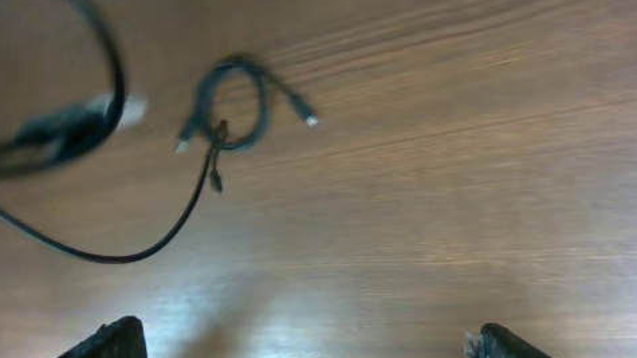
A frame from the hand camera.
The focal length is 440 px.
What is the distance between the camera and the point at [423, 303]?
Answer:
Approx. 37.7 cm
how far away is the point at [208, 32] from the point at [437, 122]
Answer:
Approx. 25.1 cm
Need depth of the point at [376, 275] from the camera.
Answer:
Approx. 39.4 cm
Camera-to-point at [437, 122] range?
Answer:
Approx. 35.5 cm
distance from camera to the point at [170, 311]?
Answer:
Approx. 51.6 cm
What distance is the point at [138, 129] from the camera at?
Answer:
Approx. 50.6 cm
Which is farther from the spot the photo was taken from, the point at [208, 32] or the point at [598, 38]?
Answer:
The point at [208, 32]
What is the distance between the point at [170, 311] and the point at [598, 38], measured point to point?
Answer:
Approx. 49.9 cm
